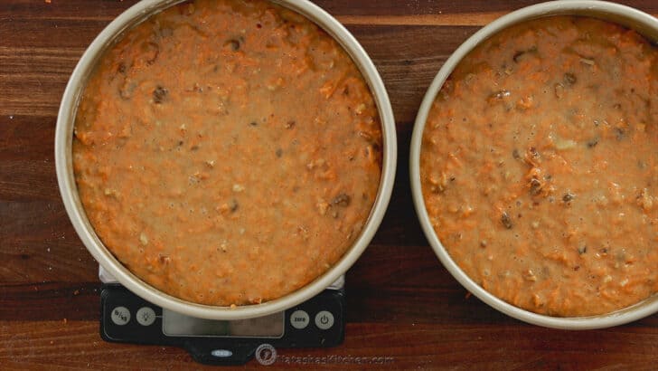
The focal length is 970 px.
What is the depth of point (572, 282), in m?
0.658
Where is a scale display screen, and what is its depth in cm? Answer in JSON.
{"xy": [222, 326], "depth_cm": 69.6}
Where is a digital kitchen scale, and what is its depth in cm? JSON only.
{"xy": [221, 334], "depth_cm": 69.7}
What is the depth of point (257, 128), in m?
0.642
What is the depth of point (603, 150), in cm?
65.7
